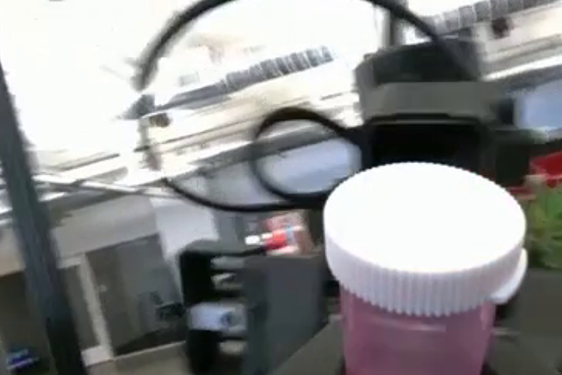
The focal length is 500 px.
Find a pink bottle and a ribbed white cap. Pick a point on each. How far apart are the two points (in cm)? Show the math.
Pink bottle: pixel (428, 279), depth ≈ 6.1 cm
Ribbed white cap: pixel (424, 223), depth ≈ 6.7 cm
Gap across the image ≈ 0.7 cm
Depth gap = 6.7 − 6.1 = 0.6 cm
Distance = √(gap across the image² + depth gap²) = √(0.7² + 0.6²) = 0.9 cm
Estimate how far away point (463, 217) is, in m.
0.07
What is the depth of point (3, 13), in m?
3.10
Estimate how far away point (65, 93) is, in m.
3.98
